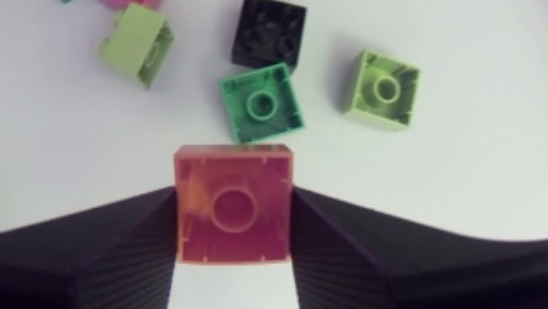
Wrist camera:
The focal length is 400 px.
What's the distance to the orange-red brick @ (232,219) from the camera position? approximately 101 millimeters
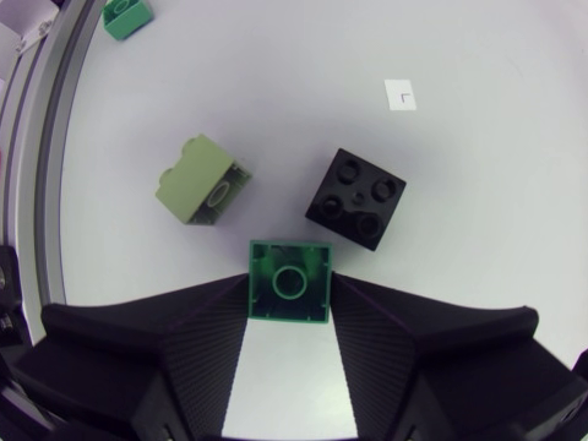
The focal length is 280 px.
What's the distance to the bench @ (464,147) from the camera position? approximately 122 millimeters
